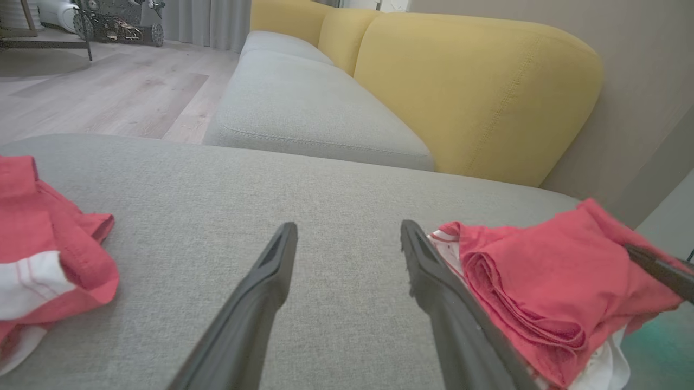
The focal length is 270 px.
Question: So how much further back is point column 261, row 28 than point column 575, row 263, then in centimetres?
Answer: 216.8 centimetres behind.

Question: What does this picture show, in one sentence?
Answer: A gripper's two dark fingers reach over a grey upholstered surface with red and white cloth on either side, and a sofa stands behind it.

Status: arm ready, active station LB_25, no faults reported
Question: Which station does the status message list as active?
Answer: LB_25

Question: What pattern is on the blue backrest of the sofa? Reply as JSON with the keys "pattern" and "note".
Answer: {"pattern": null, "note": "The backrest is plain yellow, not blue, and has no obvious pattern."}

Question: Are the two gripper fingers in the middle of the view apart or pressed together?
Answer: Apart

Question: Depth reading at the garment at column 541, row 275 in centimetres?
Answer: The camera is 22.2 centimetres from the garment at column 541, row 275.

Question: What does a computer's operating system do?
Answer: It manages the computer's hardware and lets other programs run on it.

